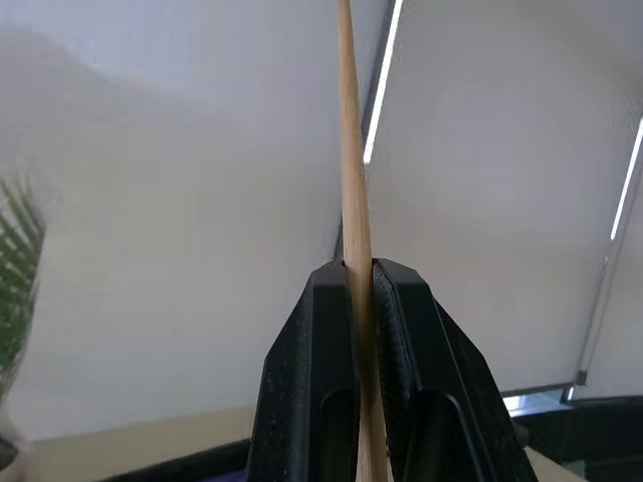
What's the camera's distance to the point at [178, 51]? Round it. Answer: Somewhere near 51 cm.
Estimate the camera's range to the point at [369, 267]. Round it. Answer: 9 cm.
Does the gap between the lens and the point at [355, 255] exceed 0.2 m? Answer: no
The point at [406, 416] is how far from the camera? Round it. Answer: Estimated at 6 cm.
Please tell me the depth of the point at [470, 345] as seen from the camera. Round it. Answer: Somewhere near 7 cm.
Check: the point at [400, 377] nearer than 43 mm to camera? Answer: no
